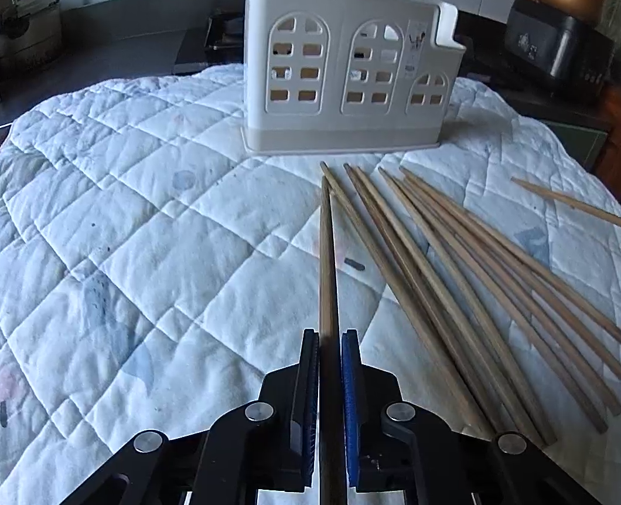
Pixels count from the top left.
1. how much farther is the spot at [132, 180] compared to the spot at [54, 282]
8 cm.
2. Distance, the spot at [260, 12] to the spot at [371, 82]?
11 cm.
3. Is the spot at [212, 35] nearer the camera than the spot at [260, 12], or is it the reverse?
The spot at [260, 12].
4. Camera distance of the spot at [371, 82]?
27 cm.
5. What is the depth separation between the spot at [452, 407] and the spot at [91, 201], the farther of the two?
9 cm.
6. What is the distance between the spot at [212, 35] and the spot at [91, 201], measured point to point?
53 cm.
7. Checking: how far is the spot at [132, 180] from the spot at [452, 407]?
27 cm.
